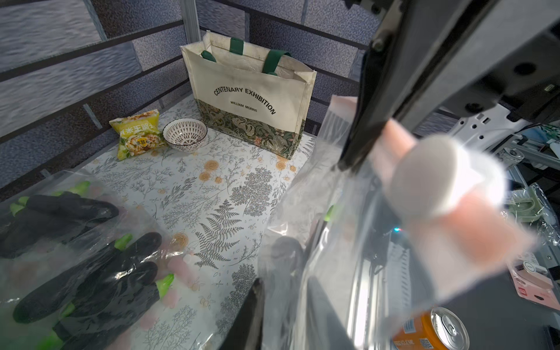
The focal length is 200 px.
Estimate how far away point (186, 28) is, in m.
0.689
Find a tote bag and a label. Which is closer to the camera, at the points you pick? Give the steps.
Tote bag: at (251, 85), depth ≈ 50.6 cm
Label: at (409, 327), depth ≈ 32.8 cm
Depths: 32.8 < 50.6
Closer: label
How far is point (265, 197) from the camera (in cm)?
52.8
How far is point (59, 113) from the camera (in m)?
0.456
